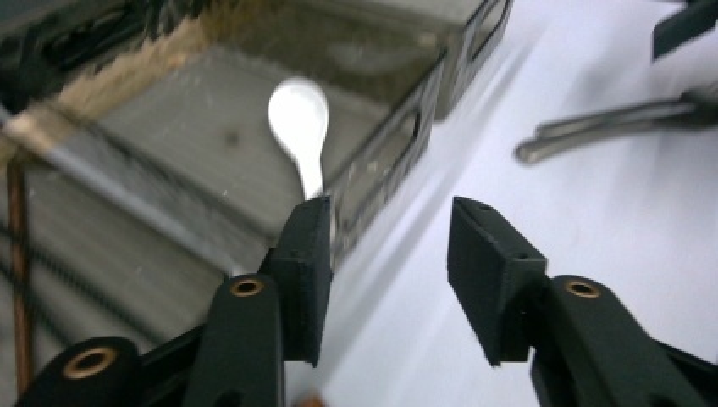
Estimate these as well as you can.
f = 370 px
(1) Is the spot at pixel <293, 245> or the spot at pixel <244, 138> the nearer one?
Solution: The spot at pixel <293, 245>.
(2) Which is the far one, the spot at pixel <468, 290> or the white spoon located at <298, 119>?
Solution: The white spoon located at <298, 119>.
(3) I'd like the distance from the camera to the spot at pixel <713, 189>.
Solution: 240 millimeters.
(4) Verify: the spot at pixel <75, 321> has smaller depth from the camera than the spot at pixel <31, 122>. (Y/N)
Solution: Y.
(5) Report the point-to-point distance between the spot at pixel <293, 245> and the white spoon located at <298, 119>.
Solution: 200 millimeters.
